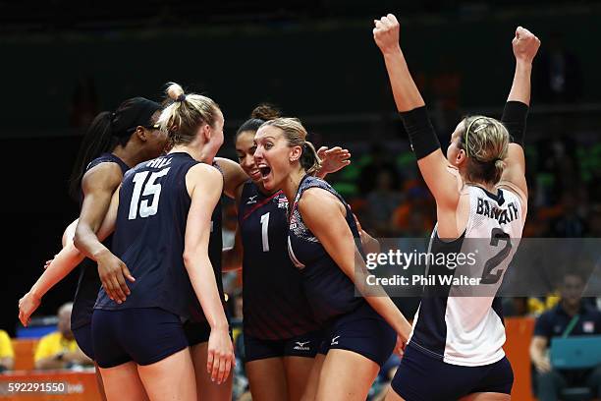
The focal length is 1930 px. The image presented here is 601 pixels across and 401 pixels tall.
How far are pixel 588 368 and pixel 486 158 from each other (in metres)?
9.20

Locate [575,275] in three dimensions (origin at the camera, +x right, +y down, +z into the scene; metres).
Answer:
(2.59, 0.71, 18.16)

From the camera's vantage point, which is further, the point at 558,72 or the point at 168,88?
the point at 558,72

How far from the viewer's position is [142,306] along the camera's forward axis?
8.22 m

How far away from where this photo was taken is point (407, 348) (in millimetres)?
8539

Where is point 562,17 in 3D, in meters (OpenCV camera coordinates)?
(4.28, -2.99, 31.58)

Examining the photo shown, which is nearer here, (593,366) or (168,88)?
(168,88)

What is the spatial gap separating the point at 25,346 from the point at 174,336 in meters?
10.0

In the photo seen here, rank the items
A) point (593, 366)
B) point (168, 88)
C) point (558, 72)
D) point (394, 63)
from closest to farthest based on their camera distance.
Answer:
1. point (394, 63)
2. point (168, 88)
3. point (593, 366)
4. point (558, 72)

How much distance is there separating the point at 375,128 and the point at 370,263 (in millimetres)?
18294

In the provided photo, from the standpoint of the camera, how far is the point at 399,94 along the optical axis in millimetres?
8000

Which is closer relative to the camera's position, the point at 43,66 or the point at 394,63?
the point at 394,63

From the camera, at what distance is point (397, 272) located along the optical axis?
11.6 metres

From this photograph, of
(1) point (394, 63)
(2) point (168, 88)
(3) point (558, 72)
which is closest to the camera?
(1) point (394, 63)

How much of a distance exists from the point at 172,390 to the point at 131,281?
51cm

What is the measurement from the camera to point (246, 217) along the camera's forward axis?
1034 cm

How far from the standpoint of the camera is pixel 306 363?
9.88m

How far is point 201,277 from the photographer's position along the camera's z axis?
8109 mm

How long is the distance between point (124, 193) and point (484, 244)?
5.31 feet

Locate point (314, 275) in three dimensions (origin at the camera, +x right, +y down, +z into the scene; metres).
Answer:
(0.07, 0.37, 9.43)

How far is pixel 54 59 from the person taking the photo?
32.1 metres

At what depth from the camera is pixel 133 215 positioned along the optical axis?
8.44 m

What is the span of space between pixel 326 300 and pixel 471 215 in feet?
4.43
